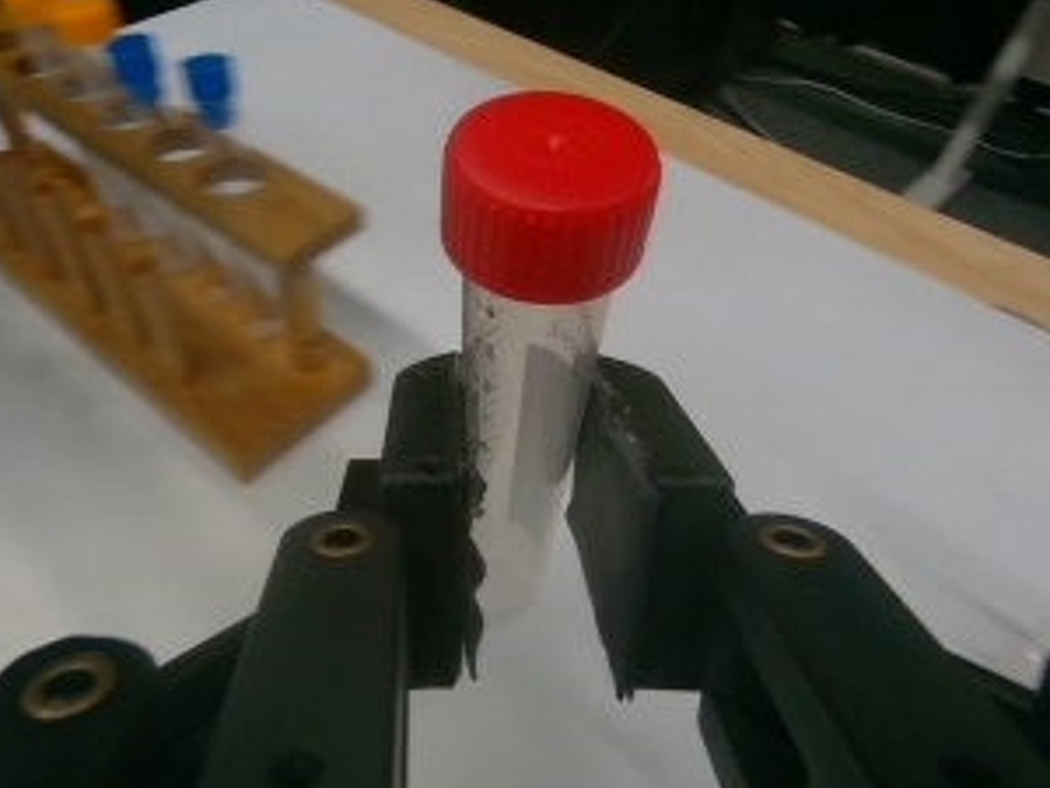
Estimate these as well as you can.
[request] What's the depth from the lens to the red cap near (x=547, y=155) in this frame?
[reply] 2.3in
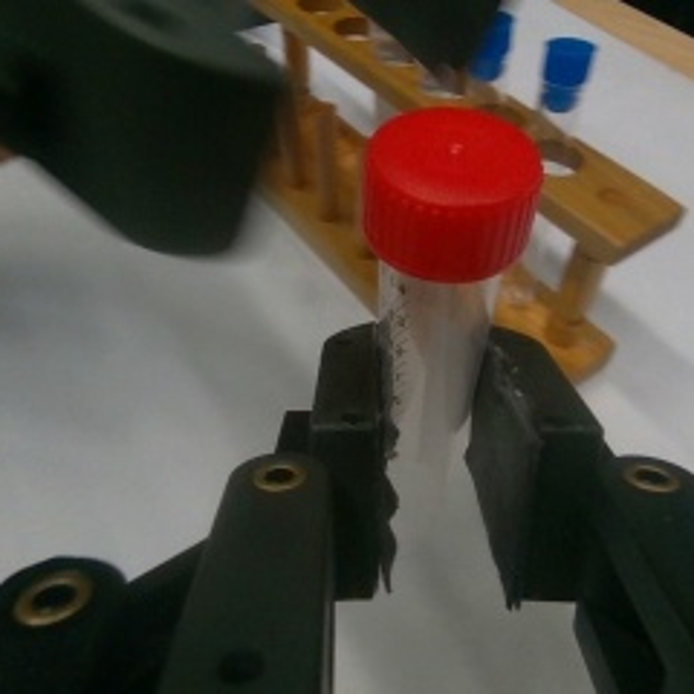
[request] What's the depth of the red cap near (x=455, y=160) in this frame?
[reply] 2.3in
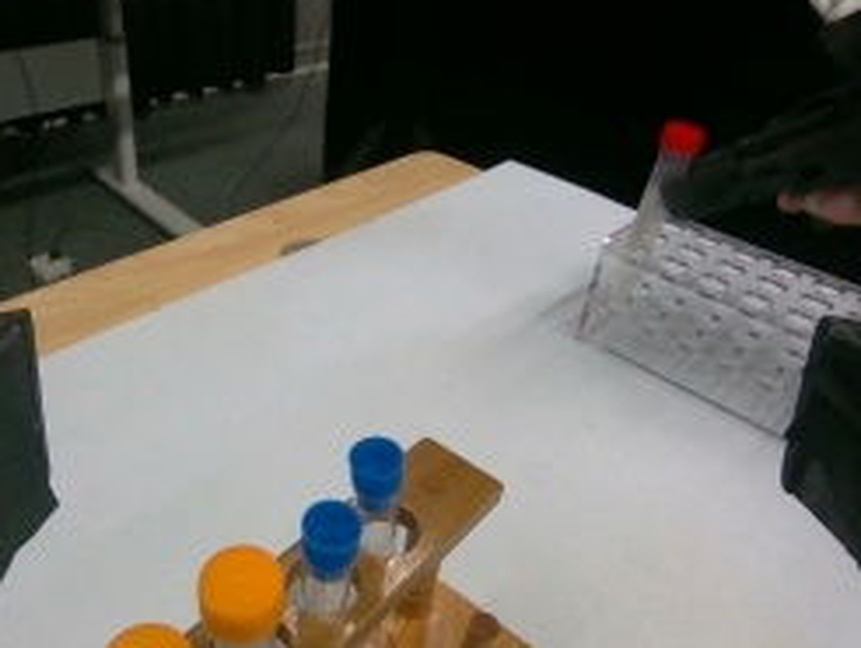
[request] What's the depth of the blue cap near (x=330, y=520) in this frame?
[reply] 8.0in
